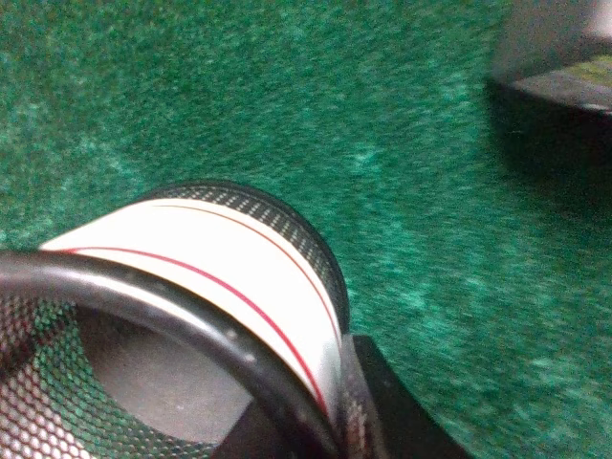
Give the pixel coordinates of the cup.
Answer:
(240, 259)

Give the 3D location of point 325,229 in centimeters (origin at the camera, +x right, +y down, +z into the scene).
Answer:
(0.7, 0.0, 24.2)

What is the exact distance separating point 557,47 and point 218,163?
13.3 cm

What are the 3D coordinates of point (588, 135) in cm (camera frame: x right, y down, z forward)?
(11.0, -3.7, 23.1)

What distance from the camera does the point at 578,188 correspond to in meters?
0.234

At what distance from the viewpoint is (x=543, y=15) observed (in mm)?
173

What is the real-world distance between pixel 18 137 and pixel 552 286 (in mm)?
227

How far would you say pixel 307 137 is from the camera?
9.29 inches

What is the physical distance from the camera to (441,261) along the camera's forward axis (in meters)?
0.241

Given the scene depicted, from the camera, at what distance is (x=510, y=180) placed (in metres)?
0.235

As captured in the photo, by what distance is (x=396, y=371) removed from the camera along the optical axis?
0.250m

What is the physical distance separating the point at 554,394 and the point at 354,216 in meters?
0.113

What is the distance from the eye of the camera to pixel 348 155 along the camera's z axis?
0.236 meters

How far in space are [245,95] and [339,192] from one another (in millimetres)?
55

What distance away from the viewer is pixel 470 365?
0.248 meters
